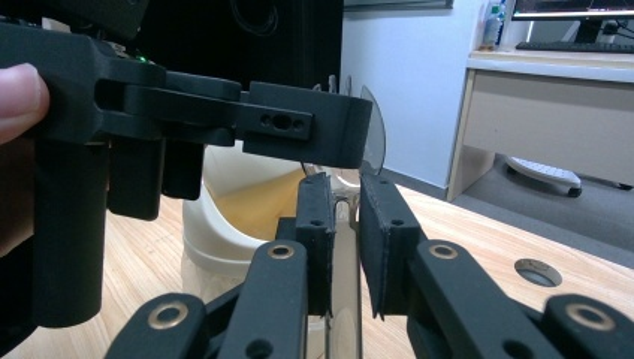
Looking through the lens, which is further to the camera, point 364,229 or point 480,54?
point 480,54

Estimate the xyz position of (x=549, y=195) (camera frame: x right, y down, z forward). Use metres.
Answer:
(1.222, 0.084, 1.691)

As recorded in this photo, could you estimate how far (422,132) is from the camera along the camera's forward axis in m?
1.65

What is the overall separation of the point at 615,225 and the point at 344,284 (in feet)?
6.29

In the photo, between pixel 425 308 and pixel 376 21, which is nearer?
pixel 425 308

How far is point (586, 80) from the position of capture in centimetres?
113.7

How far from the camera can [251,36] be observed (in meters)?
1.63

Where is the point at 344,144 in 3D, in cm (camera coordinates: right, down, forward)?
(0.9, -1.1, 10.3)

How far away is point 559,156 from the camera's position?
127.6 cm

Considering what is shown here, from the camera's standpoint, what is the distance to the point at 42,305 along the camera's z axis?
0.433ft

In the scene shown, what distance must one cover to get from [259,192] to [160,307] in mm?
191

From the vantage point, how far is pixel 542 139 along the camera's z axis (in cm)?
130.2

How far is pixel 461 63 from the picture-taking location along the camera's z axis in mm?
1400

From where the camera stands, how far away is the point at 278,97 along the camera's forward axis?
10.1 centimetres

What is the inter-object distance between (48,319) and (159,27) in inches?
57.53

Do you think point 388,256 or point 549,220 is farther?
point 549,220

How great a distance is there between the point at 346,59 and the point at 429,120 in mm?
595

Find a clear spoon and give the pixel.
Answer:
(373,130)
